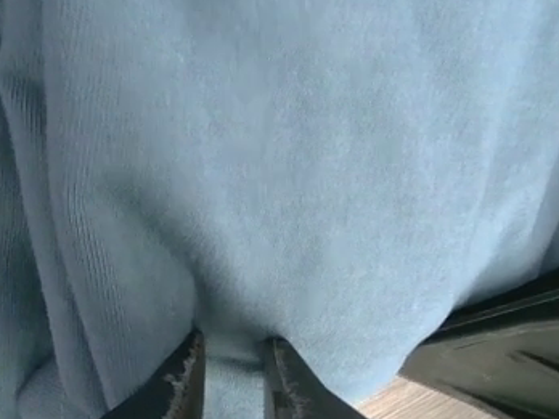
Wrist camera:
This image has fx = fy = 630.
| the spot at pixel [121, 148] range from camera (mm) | 113 |
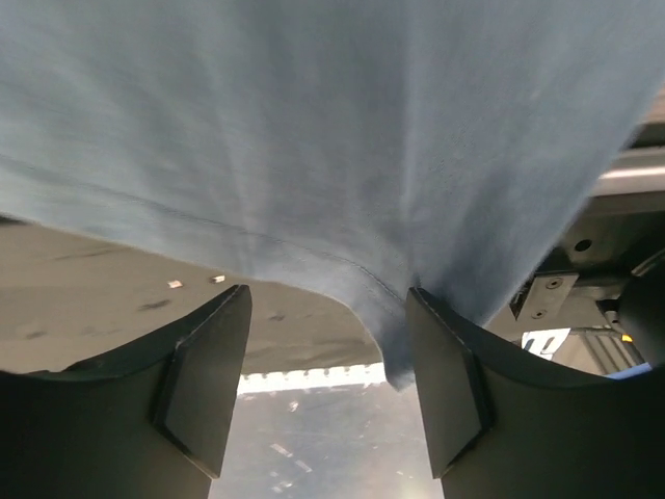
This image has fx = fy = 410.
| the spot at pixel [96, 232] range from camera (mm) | 143 |
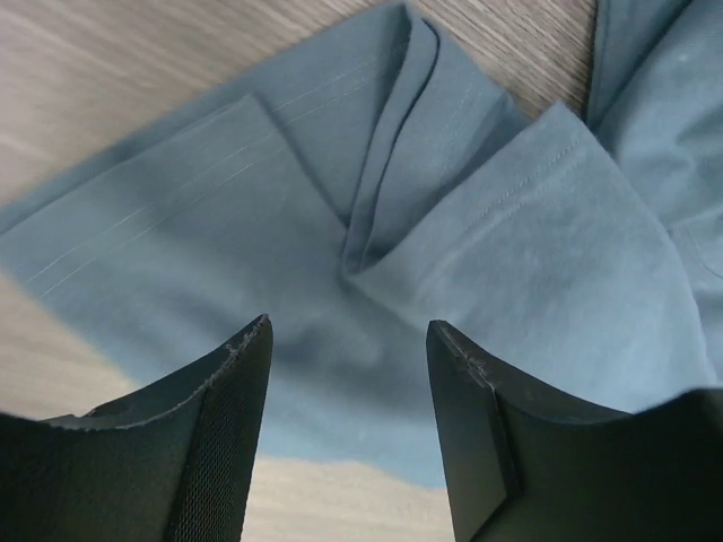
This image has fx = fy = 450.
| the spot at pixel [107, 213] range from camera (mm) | 155 |
